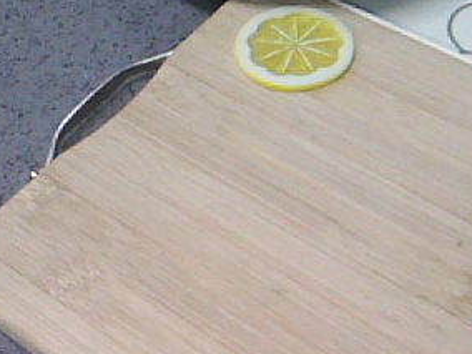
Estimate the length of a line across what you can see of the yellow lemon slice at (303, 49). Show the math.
Real span: about 5.8 cm
Edges: (235, 49), (353, 49)
Apparent span = 353 - 235 = 118 px
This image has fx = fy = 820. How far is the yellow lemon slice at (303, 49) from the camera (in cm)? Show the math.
Distance = focal length * real span / apparent span = 820 * 5.8 / 118 = 40.3 cm
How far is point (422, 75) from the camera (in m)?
0.40
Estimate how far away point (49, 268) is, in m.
0.34
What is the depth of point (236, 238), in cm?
34.8
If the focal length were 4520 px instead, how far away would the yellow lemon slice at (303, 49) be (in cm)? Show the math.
Distance = focal length * real span / apparent span = 4520 * 5.8 / 118 = 222.2 cm
